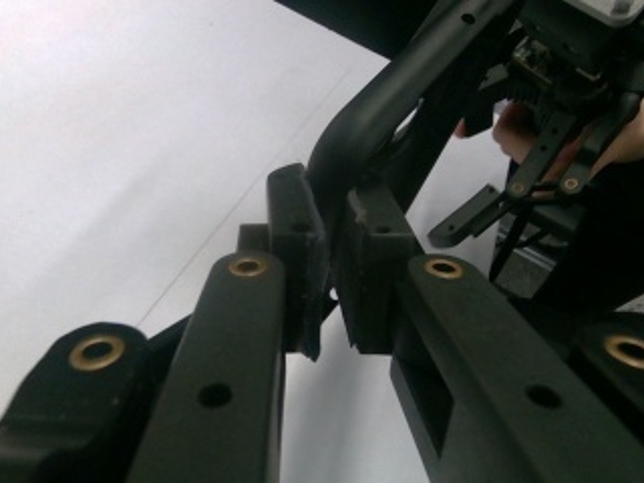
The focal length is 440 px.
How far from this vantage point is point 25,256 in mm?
247

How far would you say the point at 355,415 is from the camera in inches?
10.17

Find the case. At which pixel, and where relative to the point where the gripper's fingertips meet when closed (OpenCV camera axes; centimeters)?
(369, 111), offset (1.3, -2.5, -0.7)

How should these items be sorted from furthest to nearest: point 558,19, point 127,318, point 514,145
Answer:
1. point 514,145
2. point 127,318
3. point 558,19

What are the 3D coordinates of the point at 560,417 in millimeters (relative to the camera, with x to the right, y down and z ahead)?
(28, 21, 53)

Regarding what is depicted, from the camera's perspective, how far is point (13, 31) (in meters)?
0.354

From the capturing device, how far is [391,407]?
0.269 meters

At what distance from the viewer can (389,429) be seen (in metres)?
0.260

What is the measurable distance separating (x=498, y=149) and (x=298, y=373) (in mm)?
349

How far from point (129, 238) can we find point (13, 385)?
4.18 inches

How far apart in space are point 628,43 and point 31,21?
1.452 ft

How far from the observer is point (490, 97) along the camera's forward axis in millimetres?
249

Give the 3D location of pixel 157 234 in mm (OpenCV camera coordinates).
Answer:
(-110, -5, 286)

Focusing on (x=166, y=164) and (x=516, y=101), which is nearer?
(x=516, y=101)

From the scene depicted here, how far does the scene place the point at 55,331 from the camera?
228mm

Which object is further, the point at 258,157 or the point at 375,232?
the point at 258,157

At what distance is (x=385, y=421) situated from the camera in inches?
10.33

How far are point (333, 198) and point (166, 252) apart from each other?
0.206 metres
